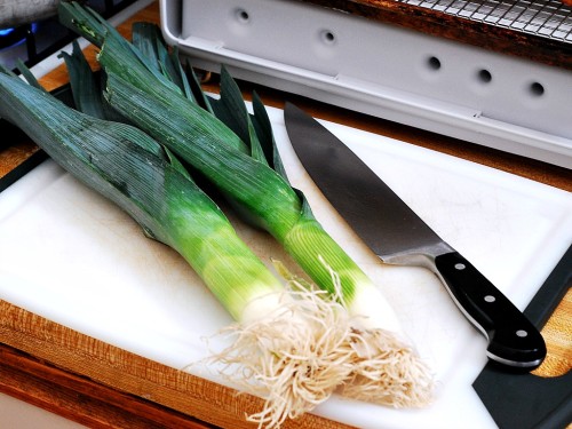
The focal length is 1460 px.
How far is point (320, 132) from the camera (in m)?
1.31
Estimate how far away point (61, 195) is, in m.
1.24
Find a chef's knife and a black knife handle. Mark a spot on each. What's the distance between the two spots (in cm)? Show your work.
Chef's knife: pixel (411, 240), depth ~ 118.3 cm
Black knife handle: pixel (492, 314), depth ~ 110.1 cm
Gap in the image plane ~ 7.6 cm
Depth gap = 118.3 - 110.1 = 8.2 cm
Distance = sqrt(gap in the image plane**2 + depth gap**2) = sqrt(7.6**2 + 8.2**2) = 11.2 cm
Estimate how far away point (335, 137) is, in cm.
130.4
